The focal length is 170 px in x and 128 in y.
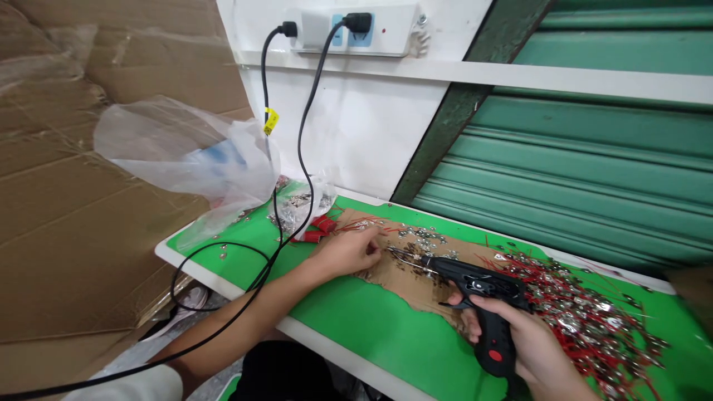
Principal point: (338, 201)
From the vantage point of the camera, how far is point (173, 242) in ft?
1.245

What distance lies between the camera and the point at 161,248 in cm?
37.7

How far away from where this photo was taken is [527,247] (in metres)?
0.384

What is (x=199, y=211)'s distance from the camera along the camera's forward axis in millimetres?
425

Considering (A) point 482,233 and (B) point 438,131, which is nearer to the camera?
(B) point 438,131

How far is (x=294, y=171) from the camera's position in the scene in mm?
540

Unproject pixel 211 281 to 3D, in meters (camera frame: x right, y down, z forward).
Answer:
(-0.237, 0.198, 0.324)

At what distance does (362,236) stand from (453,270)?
0.503 ft

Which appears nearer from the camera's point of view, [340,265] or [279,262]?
[340,265]

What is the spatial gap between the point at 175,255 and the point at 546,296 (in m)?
0.684

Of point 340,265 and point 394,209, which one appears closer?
point 340,265

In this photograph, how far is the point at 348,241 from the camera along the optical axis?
29.7 centimetres

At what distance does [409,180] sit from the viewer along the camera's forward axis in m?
0.418

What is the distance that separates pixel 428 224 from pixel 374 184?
0.619 feet

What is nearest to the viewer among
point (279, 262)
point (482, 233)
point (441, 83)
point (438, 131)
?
point (441, 83)

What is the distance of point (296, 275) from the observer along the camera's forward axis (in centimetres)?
26.4

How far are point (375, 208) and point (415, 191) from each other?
0.383ft

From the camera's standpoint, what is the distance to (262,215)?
0.428m

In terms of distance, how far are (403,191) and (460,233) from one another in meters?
0.182

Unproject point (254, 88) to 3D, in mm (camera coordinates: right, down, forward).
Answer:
(-184, -328, 382)

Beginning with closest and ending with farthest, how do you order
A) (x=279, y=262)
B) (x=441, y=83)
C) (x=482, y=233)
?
1. (x=441, y=83)
2. (x=279, y=262)
3. (x=482, y=233)

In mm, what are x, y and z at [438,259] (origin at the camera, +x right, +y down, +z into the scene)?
(163, 126, 284)

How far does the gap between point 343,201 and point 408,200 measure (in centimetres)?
18.2
